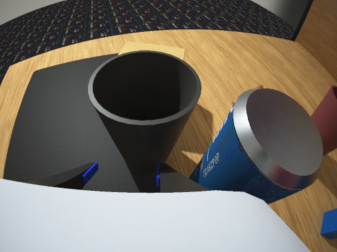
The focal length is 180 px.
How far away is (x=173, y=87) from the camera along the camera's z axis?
15.2 cm

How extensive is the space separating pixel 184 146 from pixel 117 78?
11.1 centimetres

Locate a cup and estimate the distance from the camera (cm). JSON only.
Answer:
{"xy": [145, 99], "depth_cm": 17.2}

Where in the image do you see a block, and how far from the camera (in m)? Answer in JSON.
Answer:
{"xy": [331, 222], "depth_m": 0.139}

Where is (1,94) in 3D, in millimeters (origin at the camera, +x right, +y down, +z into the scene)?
(-325, -69, 229)

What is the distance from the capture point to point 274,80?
1.048ft

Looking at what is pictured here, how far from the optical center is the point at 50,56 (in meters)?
0.301

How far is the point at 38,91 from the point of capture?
237 mm

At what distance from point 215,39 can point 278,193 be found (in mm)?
416

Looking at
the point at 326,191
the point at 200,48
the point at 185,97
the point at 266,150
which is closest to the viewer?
the point at 266,150

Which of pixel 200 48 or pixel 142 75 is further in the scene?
pixel 200 48

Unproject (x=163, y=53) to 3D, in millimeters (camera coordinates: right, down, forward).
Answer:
(-3, -60, 136)

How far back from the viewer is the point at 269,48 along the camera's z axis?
420 mm

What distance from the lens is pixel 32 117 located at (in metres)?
0.206

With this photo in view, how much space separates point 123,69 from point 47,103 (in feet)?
0.557

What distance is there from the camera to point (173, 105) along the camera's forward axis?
0.163 meters

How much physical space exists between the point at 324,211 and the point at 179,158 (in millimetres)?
241

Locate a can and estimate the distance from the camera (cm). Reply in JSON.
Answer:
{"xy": [262, 148], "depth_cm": 5.5}

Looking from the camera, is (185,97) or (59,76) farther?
(59,76)

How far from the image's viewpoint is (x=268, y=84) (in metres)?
0.306
